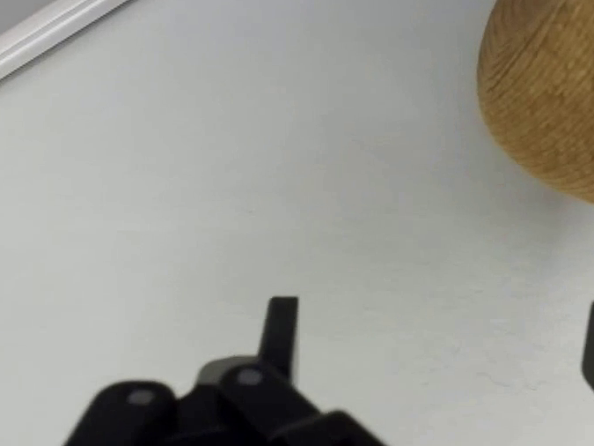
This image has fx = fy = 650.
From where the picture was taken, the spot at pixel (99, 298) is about 0.54 metres away.
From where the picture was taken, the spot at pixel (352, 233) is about 0.50 metres away.
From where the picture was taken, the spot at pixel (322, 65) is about 0.54 metres away.
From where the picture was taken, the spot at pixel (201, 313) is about 0.51 metres away.
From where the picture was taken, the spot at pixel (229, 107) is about 0.55 metres away.
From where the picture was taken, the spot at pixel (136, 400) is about 0.11 metres away.
